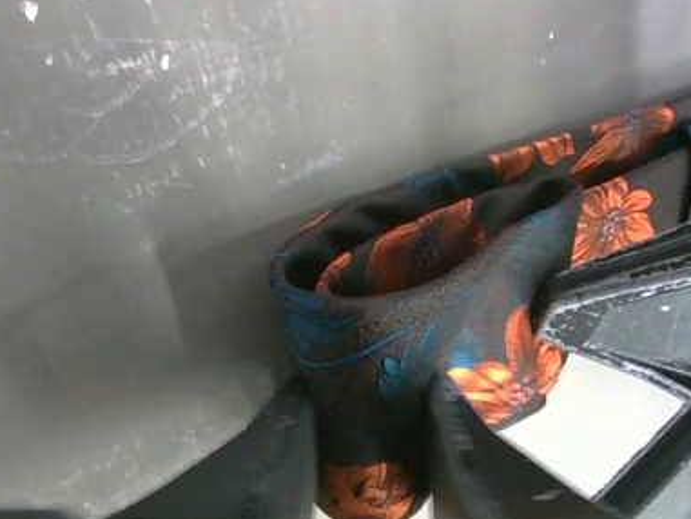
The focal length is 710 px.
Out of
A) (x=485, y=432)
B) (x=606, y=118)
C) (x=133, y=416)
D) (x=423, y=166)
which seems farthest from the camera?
(x=606, y=118)

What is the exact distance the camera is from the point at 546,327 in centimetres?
16.1

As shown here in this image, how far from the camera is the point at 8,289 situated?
0.367 ft

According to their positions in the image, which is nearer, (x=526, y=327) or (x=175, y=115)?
(x=175, y=115)

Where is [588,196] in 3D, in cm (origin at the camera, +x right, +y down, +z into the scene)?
(6.5, -1.7, 18.9)

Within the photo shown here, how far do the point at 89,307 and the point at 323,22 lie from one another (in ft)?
0.218

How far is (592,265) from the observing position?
161 millimetres

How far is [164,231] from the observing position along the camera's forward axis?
126 millimetres

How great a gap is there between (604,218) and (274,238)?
0.336 ft

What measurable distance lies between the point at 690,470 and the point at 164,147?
317 millimetres

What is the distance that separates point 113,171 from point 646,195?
0.152 m

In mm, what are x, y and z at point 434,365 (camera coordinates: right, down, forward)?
(17, 20, 133)

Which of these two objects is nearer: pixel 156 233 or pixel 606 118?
pixel 156 233

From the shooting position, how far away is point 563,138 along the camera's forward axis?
7.11 inches

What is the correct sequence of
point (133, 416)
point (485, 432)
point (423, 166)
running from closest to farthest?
point (485, 432) → point (133, 416) → point (423, 166)

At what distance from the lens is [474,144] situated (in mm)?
170

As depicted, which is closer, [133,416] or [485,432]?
[485,432]

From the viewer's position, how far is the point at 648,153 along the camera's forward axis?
207 millimetres

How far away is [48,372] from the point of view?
12.0 centimetres

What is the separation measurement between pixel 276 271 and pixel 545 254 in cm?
6.6

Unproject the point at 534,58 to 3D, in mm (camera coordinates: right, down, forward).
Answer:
(46, -49, 174)

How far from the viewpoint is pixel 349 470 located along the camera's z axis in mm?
131
